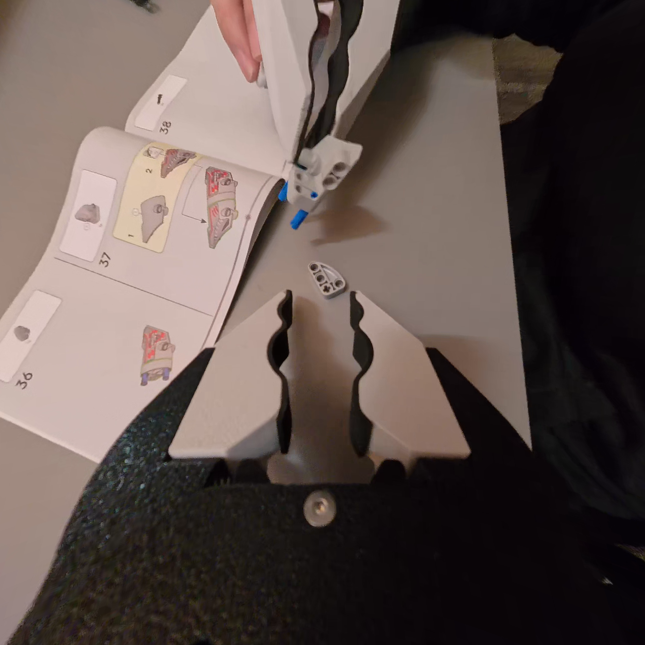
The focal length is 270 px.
Query: Looking at this photo, what's the depth of the spot at (115, 157), in cm?
Result: 17.5 cm from the camera.
Query: The spot at (486, 387) vs the spot at (413, 211), which is nearer the lens?
Result: It looks like the spot at (486, 387) is nearer.
Query: What's the depth to the spot at (564, 2), in cm?
Result: I'd say 19.8 cm.
Query: Compute the depth of the spot at (173, 249) in camera coordinates. In cm, please.
Result: 16.9 cm, roughly.
